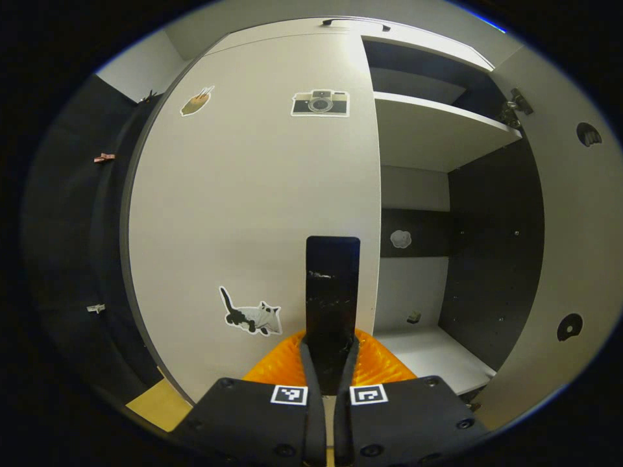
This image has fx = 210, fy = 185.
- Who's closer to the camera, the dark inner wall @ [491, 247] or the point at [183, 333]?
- The point at [183, 333].
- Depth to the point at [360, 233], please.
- 5.9 in.
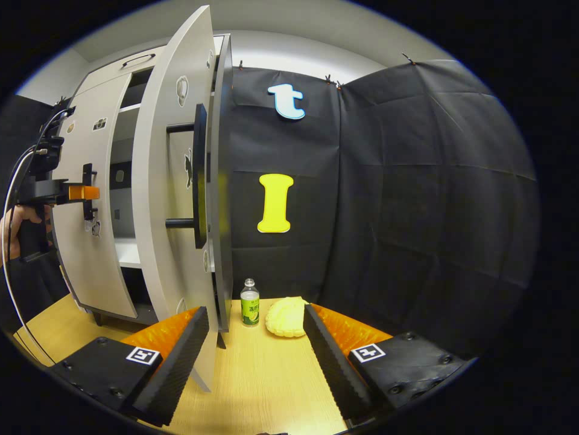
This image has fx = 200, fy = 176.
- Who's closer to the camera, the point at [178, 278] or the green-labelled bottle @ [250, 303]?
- The point at [178, 278].
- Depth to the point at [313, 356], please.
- 16.9 in.
